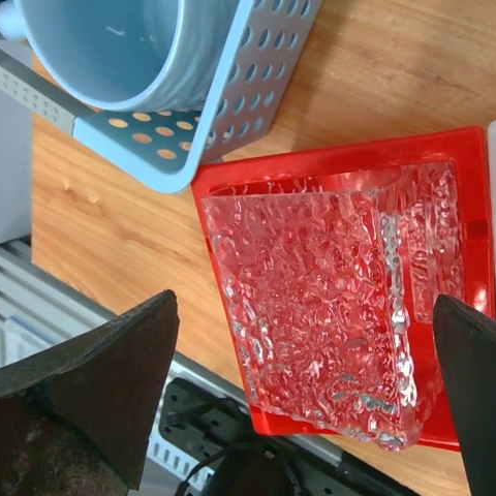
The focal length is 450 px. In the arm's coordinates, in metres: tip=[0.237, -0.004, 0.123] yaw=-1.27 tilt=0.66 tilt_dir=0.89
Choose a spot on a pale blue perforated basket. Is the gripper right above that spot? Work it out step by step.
Pale blue perforated basket: pixel (174, 140)
Where the gripper would land: (322, 286)
Error right in the image ≈ -0.092 m
Error up in the image ≈ 0.043 m
Image right, in the arm's axes = (cos(yaw), sin(yaw)) = (cos(-1.27), sin(-1.27)) = (0.296, -0.955)
Image up, in the arm's axes = (-sin(yaw), cos(yaw)) = (0.955, 0.296)
Move = error right · image right + error up · image up = -0.092 · (0.296, -0.955) + 0.043 · (0.955, 0.296) = (0.014, 0.101) m
Target = tip + move = (0.237, -0.004) + (0.014, 0.101) = (0.251, 0.097) m
Length of the move = √(0.014² + 0.101²) = 0.102 m
Lined up (within 0.02 m)? 0.102 ≥ 0.02, so no
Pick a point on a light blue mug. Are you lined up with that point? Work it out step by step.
Light blue mug: pixel (111, 47)
Where the gripper would land: (322, 286)
Error right in the image ≈ -0.133 m
Error up in the image ≈ 0.085 m
Image right, in the arm's axes = (cos(yaw), sin(yaw)) = (cos(-1.27), sin(-1.27)) = (0.296, -0.955)
Image up, in the arm's axes = (-sin(yaw), cos(yaw)) = (0.955, 0.296)
Move = error right · image right + error up · image up = -0.133 · (0.296, -0.955) + 0.085 · (0.955, 0.296) = (0.042, 0.152) m
Target = tip + move = (0.237, -0.004) + (0.042, 0.152) = (0.279, 0.148) m
Length of the move = √(0.042² + 0.152²) = 0.158 m
Lined up (within 0.02 m)? 0.158 ≥ 0.02, so no
